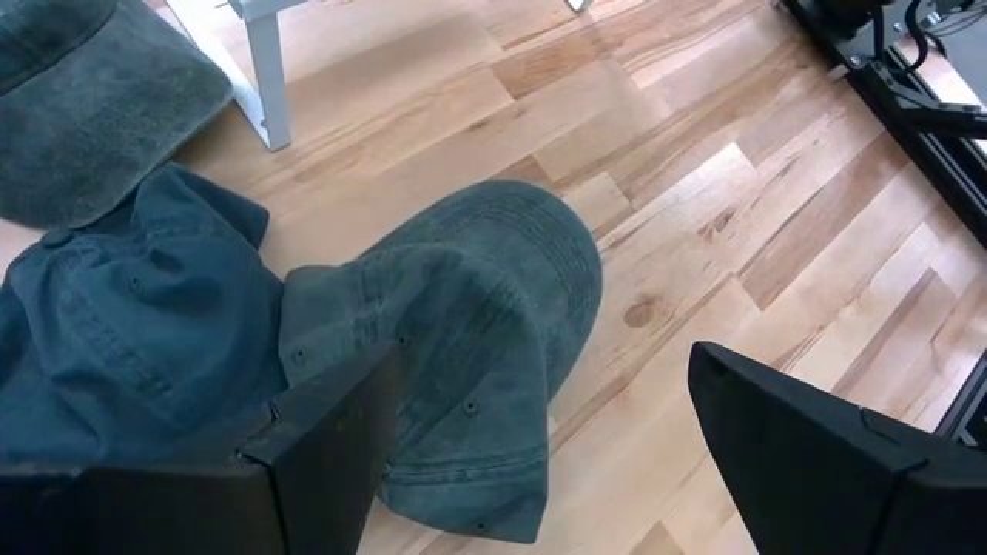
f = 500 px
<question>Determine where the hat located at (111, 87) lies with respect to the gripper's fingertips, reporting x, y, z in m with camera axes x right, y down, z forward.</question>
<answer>[-0.232, -0.132, 0.175]</answer>
